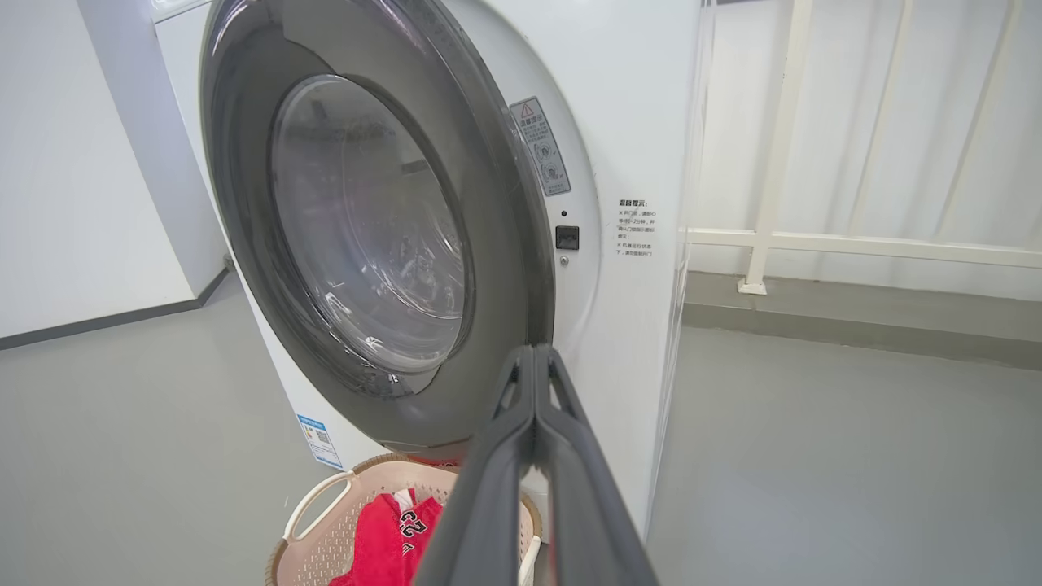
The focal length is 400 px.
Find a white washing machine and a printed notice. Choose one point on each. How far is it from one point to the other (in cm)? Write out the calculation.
White washing machine: pixel (388, 184), depth ≈ 45.6 cm
Printed notice: pixel (635, 225), depth ≈ 32.8 cm
Difference across the image ≈ 25.8 cm
Depth difference = 45.6 - 32.8 = 12.8 cm
Straight-line distance = √(difference across the image² + depth difference²) = √(25.8² + 12.8²) = 28.8 cm
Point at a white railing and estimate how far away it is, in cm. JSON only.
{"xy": [761, 238], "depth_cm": 111.6}
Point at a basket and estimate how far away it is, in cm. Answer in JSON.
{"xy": [313, 554], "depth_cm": 50.5}
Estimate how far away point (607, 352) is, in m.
0.39
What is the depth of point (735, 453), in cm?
74.2
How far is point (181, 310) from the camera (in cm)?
162.0
